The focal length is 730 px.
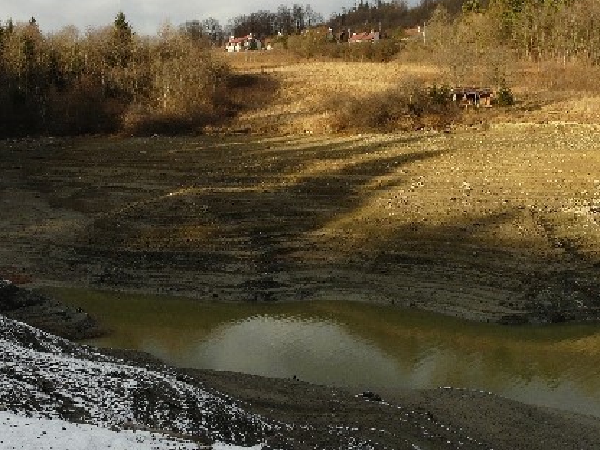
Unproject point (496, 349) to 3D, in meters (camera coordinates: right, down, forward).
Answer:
(6.45, 4.08, 24.20)

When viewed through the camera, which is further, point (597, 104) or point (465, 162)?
point (597, 104)

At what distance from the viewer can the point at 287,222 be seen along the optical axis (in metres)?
35.5

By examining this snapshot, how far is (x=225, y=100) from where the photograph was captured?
75.5m

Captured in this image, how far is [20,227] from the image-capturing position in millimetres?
37401

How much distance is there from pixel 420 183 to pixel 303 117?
2874cm

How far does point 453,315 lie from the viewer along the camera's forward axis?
2666cm

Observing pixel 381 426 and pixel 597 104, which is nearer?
pixel 381 426

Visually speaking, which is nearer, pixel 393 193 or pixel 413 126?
pixel 393 193

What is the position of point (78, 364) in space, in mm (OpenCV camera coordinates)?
(-5268, 3306, 17415)

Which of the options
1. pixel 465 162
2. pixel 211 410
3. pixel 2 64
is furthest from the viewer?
pixel 2 64

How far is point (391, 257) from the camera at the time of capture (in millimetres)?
30951

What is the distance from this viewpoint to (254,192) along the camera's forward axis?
4055 cm

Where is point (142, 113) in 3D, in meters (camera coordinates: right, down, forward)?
(-15.02, -10.63, 68.79)

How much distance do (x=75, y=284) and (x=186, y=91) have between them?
46582mm

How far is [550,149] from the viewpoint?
153 ft

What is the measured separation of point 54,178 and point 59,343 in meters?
31.2

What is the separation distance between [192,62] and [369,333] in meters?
57.1

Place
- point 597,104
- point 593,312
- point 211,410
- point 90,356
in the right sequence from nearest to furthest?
point 211,410 < point 90,356 < point 593,312 < point 597,104

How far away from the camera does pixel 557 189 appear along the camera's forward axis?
3808 cm

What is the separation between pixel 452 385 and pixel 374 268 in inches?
363

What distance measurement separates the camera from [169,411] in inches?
607

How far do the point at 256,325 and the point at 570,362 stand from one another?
421 inches
